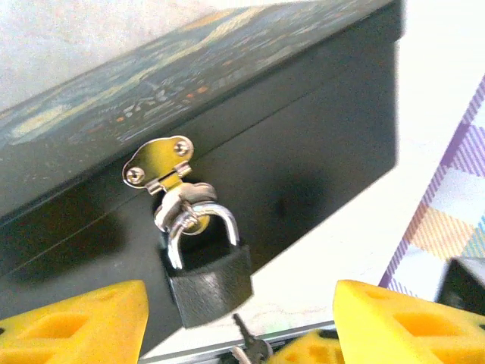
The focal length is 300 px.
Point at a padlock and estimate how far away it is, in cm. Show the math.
Position in the image: (208, 291)
Edges: (166, 272), (248, 251)
Size in the image = √((248 - 166)² + (272 - 251)²) = 85 px
Physical size ≈ 3.2 cm
Depth = focal length · physical size / size in the image = 300 · 3.2 / 85 = 11.3 cm
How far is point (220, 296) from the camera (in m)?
0.12
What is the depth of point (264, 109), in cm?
10.6
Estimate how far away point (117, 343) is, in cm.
7.1
